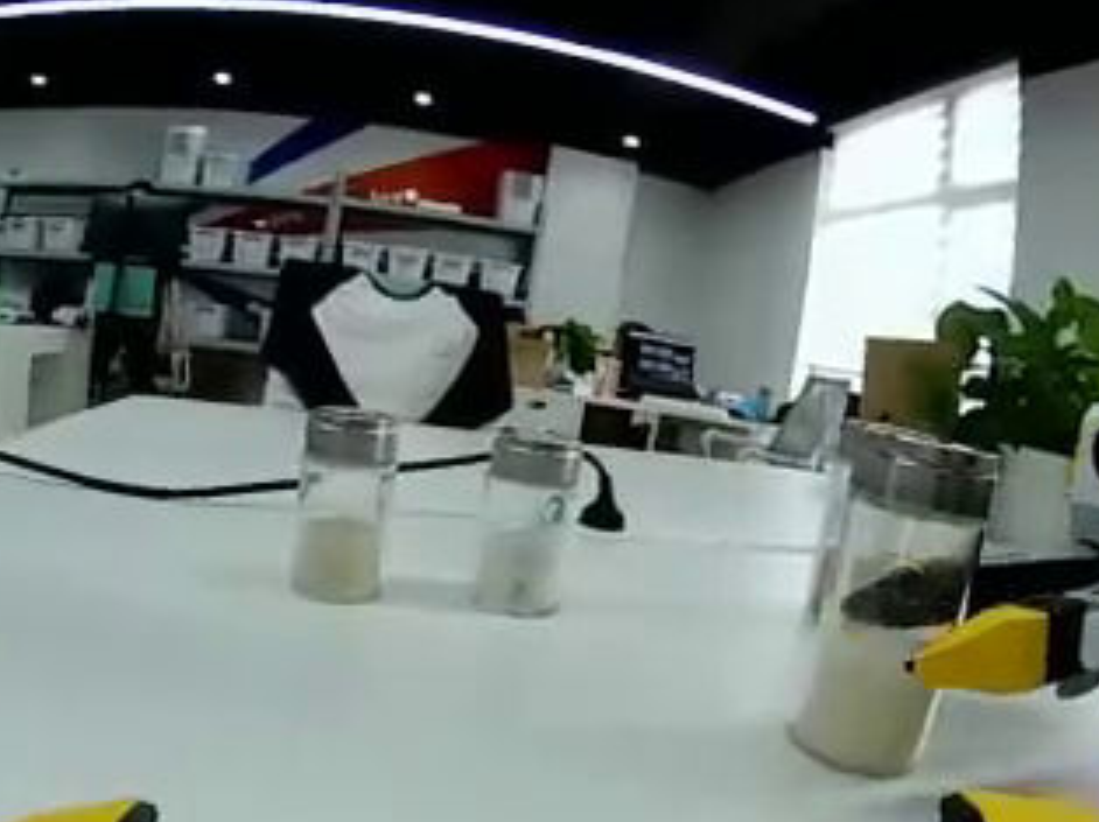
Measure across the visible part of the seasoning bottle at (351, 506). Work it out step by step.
Real span ~ 4.2 cm
Opposite edges: (300, 500), (387, 511)
Span in the image = sqrt((387 - 300)**2 + (511 - 500)**2) = 88 px
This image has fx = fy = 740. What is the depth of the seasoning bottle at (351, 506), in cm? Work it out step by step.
Distance from the camera = focal length * real span / span in the image = 740 * 4.2 / 88 = 35.3 cm
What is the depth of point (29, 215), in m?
4.171
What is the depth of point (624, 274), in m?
5.298
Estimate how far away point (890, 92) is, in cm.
336.0
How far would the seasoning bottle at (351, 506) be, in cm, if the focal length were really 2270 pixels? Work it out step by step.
Distance from the camera = focal length * real span / span in the image = 2270 * 4.2 / 88 = 108.3 cm
